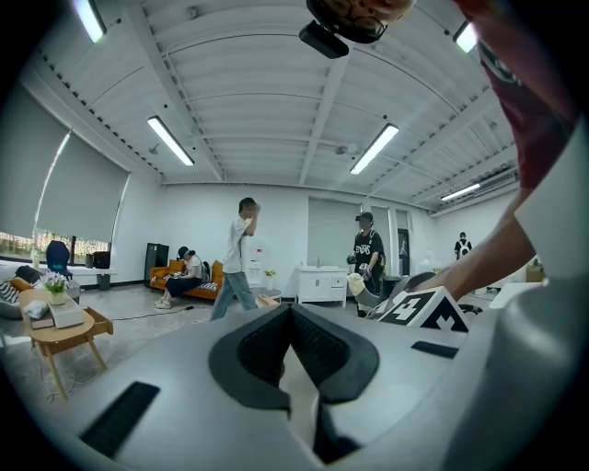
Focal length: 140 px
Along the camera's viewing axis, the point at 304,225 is 3.12 m out.
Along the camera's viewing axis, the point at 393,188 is 3.07 m out.
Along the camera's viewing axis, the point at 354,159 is 2.32 m out.
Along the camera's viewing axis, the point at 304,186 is 3.10 m out.
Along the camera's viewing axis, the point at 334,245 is 3.20 m out.
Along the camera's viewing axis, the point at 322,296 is 2.49 m out.
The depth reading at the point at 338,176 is 2.93 m.
